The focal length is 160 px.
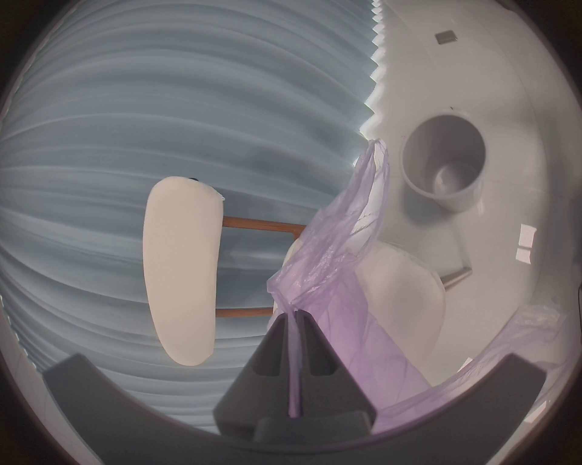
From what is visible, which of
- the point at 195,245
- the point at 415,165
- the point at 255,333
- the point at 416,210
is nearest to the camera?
the point at 195,245

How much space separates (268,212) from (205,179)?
0.234 m

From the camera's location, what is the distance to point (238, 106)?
0.439 meters

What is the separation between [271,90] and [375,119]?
0.576 m

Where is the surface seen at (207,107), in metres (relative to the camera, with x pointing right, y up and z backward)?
(-0.274, 0.416, -0.392)

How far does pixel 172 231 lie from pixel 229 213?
0.851 feet

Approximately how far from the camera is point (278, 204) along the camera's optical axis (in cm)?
52.8

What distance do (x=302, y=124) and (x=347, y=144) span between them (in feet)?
0.773

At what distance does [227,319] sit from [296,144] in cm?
72.7

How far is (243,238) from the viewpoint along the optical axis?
51.1 cm

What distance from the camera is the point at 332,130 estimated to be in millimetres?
580

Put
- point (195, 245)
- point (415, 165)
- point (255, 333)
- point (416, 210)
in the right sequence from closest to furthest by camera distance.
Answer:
point (195, 245)
point (415, 165)
point (416, 210)
point (255, 333)

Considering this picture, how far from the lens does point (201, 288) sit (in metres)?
0.330

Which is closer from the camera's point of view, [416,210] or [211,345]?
[211,345]

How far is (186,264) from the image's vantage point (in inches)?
11.68

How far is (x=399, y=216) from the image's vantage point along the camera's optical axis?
1.789 feet

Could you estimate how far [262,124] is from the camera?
0.495m

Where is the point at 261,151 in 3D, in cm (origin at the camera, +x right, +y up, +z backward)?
(-9.5, 26.9, -47.8)

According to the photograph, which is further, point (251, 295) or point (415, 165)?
point (251, 295)

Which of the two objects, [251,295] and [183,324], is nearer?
[183,324]

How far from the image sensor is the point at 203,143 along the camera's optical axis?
42.0 cm

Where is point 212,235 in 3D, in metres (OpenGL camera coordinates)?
(-0.166, -0.005, -0.313)

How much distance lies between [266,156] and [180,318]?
53.7 cm
